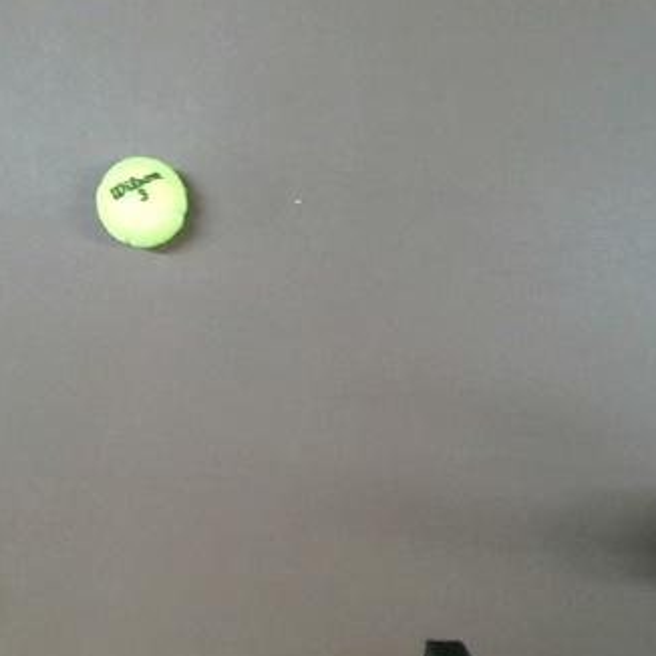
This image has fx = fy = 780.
How broad is the ball seen at column 141, row 200 (mm)?
roughly 68 millimeters
